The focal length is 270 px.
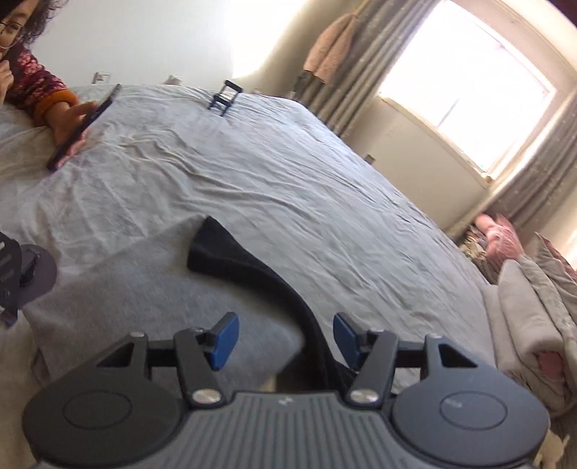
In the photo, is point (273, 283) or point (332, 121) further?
point (332, 121)

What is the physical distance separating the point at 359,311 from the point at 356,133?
227.6 cm

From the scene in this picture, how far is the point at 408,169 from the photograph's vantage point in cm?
218.8

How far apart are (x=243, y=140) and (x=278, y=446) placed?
0.772 meters

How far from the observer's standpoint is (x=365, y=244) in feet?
2.167

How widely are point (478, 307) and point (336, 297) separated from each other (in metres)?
0.809

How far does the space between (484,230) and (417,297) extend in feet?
5.424

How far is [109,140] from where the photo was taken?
414 mm

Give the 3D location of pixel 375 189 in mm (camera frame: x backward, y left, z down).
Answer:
(-1118, -401, -283)

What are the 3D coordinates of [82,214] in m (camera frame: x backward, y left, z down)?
(-0.285, 0.272, -0.053)

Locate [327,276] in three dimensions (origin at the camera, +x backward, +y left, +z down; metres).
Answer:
(-0.480, -0.076, 0.040)

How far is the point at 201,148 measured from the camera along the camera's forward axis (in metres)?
0.563

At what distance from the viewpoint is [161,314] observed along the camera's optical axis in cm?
18.8

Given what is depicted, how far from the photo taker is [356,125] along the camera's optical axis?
2.242 m

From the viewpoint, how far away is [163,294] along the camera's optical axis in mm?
202

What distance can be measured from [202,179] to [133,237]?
20.9cm

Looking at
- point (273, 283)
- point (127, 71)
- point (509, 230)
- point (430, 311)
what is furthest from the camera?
point (509, 230)

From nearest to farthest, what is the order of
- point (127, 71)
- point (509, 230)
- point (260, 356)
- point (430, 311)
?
point (260, 356) → point (430, 311) → point (127, 71) → point (509, 230)

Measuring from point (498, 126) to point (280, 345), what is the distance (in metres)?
2.773

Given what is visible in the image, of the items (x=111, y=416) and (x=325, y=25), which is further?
(x=325, y=25)

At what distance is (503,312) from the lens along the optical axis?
785 mm

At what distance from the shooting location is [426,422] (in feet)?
0.151

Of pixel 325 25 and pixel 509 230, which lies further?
pixel 325 25
